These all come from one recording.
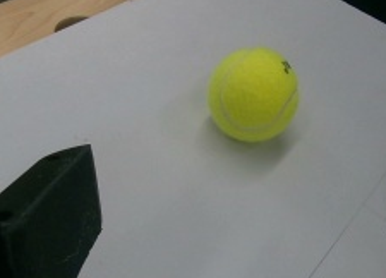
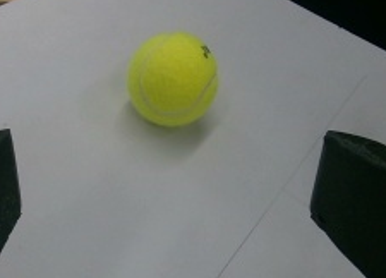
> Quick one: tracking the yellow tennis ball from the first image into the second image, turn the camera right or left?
left
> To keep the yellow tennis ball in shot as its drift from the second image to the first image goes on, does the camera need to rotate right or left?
right
